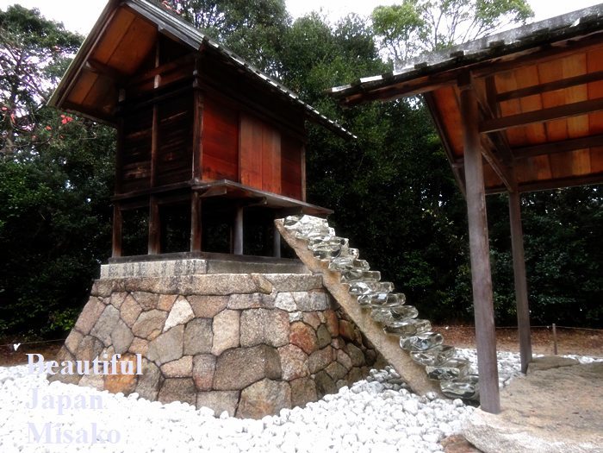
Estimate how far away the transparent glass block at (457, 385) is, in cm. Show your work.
Edges: (440, 388), (478, 387)
Real size ~ 37.4 cm
Size in the image = sqrt((478 - 440)**2 + (388 - 387)**2) = 38 px
Focal length ~ 410 px
Depth = focal length * real size / size in the image = 410 * 37.4 / 38 = 403.5 cm
